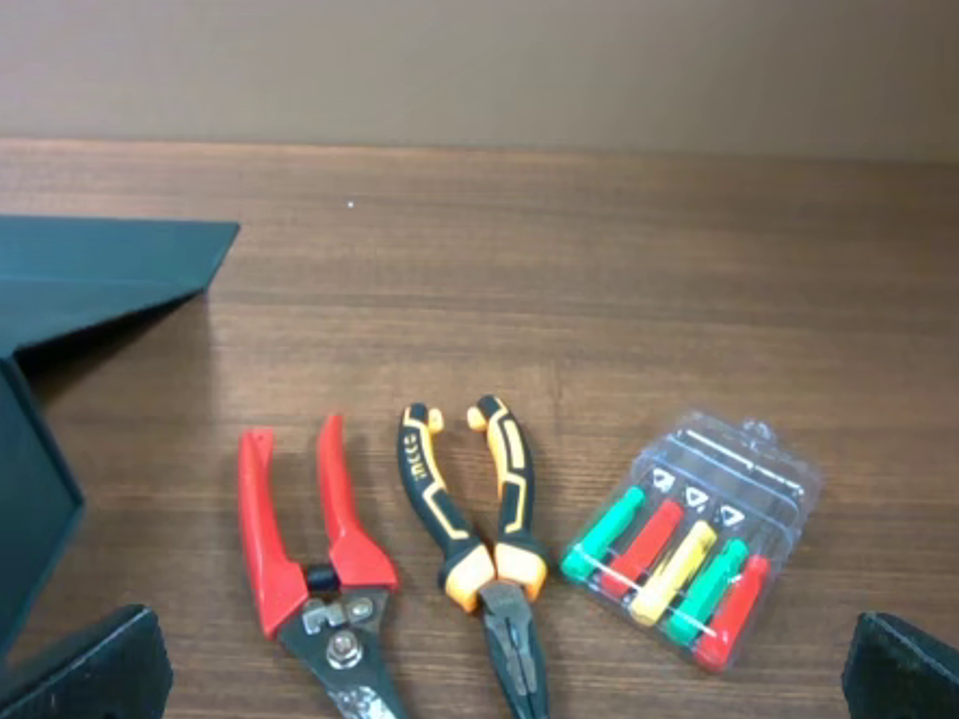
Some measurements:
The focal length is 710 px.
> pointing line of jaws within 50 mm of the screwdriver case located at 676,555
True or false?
False
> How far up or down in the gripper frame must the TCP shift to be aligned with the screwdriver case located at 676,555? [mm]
105 down
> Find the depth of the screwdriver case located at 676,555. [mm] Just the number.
278
